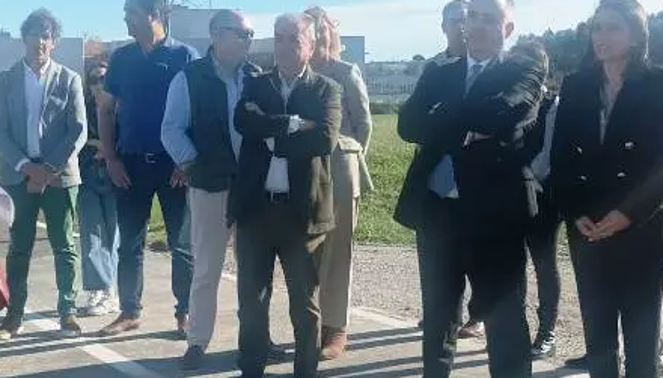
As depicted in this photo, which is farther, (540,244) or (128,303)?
(128,303)

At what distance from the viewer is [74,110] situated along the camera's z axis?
7.71 m

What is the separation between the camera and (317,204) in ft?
19.3

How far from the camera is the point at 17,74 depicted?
7.57 meters

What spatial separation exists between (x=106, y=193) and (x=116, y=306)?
3.16 ft

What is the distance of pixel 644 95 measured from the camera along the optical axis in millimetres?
4713

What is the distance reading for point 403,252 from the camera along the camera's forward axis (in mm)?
11785

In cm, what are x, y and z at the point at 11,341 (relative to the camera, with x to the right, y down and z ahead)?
(-222, 106, 761)

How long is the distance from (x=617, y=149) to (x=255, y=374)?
235 centimetres

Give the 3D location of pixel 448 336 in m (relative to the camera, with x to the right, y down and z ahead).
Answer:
(0.57, 0.73, 5.35)

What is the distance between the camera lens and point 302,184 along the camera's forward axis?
19.1ft

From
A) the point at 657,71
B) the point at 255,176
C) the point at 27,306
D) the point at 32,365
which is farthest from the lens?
the point at 27,306

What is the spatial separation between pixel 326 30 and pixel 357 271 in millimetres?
4053

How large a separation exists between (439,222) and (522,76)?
2.65 feet

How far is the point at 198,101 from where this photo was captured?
6.68 metres

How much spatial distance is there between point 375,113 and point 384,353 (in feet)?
102

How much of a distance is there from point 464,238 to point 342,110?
1.80 meters

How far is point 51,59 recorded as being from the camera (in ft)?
25.7

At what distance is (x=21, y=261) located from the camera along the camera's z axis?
7.74 metres

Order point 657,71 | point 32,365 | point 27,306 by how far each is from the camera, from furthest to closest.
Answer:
point 27,306 → point 32,365 → point 657,71

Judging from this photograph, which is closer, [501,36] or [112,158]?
[501,36]

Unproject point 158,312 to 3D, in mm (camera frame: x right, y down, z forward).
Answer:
(-1336, 958, 8484)

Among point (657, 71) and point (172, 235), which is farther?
point (172, 235)
